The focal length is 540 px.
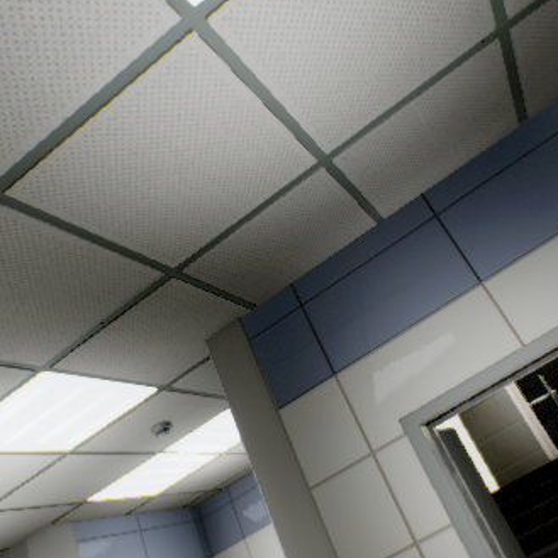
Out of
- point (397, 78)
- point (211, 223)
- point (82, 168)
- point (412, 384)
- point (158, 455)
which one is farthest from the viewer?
point (158, 455)

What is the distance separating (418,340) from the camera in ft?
9.80

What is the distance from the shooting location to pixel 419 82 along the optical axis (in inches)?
97.0

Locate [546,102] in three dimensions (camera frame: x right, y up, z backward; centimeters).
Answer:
(153, 100, -295)

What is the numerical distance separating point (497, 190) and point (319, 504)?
205 centimetres

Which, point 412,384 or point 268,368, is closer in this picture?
point 412,384

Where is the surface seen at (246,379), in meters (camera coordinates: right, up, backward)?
(-0.18, -0.64, -3.47)

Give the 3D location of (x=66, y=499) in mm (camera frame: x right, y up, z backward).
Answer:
(-1921, -2044, -5237)

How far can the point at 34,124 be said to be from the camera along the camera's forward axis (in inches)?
78.1

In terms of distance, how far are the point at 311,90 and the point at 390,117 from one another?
0.51 metres

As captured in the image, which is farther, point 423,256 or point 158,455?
point 158,455

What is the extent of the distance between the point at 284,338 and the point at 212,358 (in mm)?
531

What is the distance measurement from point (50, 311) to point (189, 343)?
40.1 inches

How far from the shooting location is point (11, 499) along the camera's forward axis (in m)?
4.70

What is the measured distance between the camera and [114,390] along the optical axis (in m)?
3.82

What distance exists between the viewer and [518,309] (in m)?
2.75

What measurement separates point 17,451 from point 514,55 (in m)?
4.06

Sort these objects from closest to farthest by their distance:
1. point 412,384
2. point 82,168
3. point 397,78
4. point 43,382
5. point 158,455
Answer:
point 82,168 → point 397,78 → point 412,384 → point 43,382 → point 158,455

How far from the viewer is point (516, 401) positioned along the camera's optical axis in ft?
26.8

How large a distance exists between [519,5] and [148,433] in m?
4.06

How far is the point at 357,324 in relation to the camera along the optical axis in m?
3.21

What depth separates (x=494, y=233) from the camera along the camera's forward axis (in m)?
2.93
